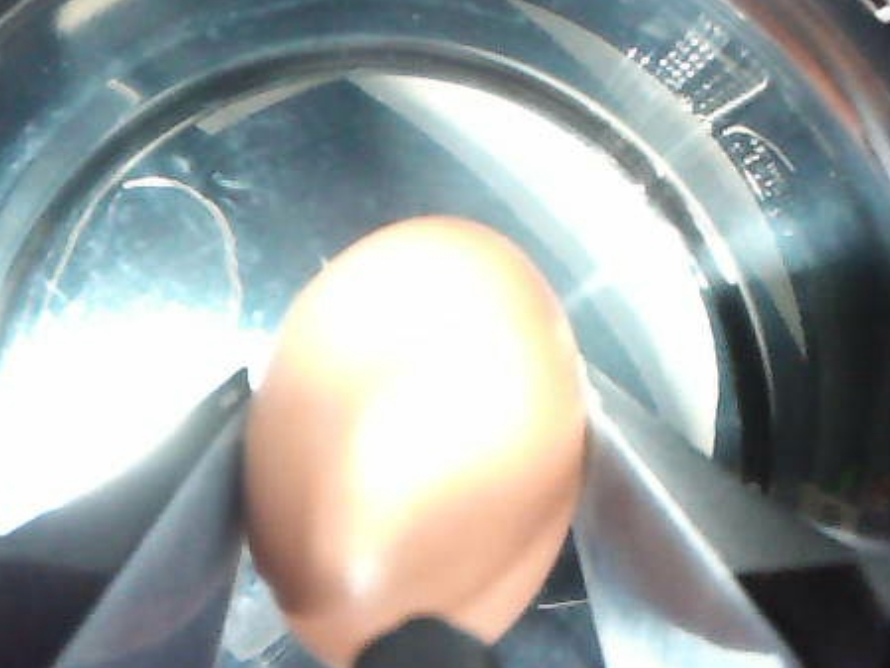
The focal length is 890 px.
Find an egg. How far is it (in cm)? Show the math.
Position in the image: (417, 437)
Edges: (246, 450), (585, 435)
Span in pixels = sqrt((585 - 246)**2 + (450 - 435)**2) = 339 px
Real span ~ 4.2 cm
Distance = focal length * real span / span in pixels = 890 * 4.2 / 339 = 11.0 cm
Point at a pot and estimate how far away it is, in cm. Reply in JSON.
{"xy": [2, 2], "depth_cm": 14.5}
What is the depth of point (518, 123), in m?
0.184
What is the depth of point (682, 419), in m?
0.176
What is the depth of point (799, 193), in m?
0.156
